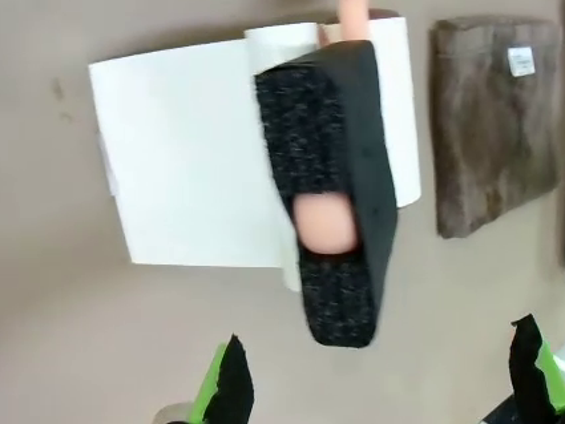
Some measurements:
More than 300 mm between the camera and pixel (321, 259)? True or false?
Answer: false
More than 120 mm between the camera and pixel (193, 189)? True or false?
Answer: true
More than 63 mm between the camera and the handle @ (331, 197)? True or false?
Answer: true
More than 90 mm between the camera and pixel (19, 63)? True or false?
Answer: true
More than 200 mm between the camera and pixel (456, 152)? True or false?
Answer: true
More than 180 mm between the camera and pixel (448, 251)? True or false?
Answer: true
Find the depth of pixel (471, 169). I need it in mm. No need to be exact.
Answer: Looking through the camera, pixel (471, 169) is about 350 mm away.
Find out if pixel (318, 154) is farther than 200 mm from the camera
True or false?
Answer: false
